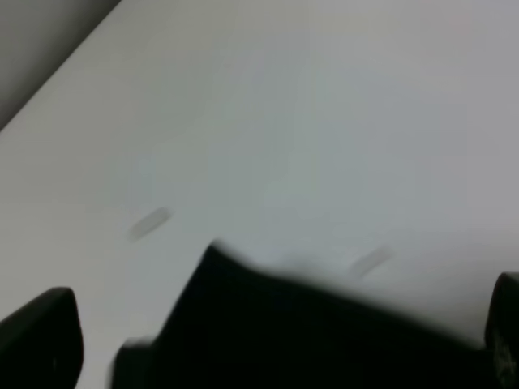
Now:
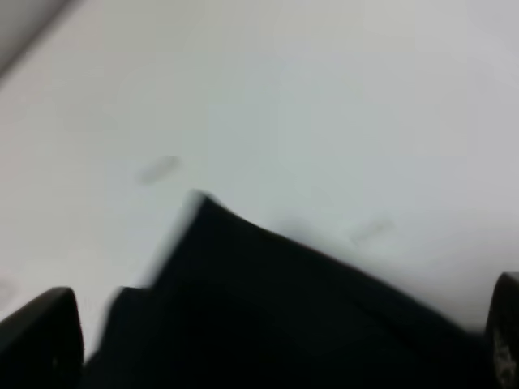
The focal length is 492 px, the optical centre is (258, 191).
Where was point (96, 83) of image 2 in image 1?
[85, 147]
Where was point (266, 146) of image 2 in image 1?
[259, 199]
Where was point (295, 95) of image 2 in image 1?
[283, 148]
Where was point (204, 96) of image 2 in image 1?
[195, 154]
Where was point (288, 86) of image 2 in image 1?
[275, 140]
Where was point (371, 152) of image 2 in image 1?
[362, 200]
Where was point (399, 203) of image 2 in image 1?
[395, 248]
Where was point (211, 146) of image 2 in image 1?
[205, 203]
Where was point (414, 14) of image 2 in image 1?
[388, 67]
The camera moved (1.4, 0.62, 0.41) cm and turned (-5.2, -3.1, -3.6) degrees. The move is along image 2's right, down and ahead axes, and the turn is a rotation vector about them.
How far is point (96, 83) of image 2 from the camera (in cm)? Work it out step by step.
Same point in image 1: (85, 147)
Lens distortion: small
Without the rotation = (85, 147) rotated by (5.2, 3.1, 3.6) degrees = (117, 93)
Disparity in x = 117 - 96 = 21 px
Pixels from centre = 117 - 258 = -141 px
Depth = (focal length · move right - pixels from centre · move ahead) / disparity = (492 · 1.4 - (-141) · 0.41) / 21 = (688.8 - (-57.81)) / 21 = 746.61 / 21 = 35.6 cm
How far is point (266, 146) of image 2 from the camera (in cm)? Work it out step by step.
Same point in image 1: (259, 199)
Lens distortion: small
Without the rotation = (259, 199) rotated by (5.2, 3.1, 3.6) degrees = (287, 155)
Disparity in x = 287 - 266 = 21 px
Pixels from centre = 287 - 258 = 29 px
Depth = (focal length · move right - pixels from centre · move ahead) / disparity = (492 · 1.4 - 29 · 0.41) / 21 = (688.8 - 11.89) / 21 = 676.91 / 21 = 32.2 cm
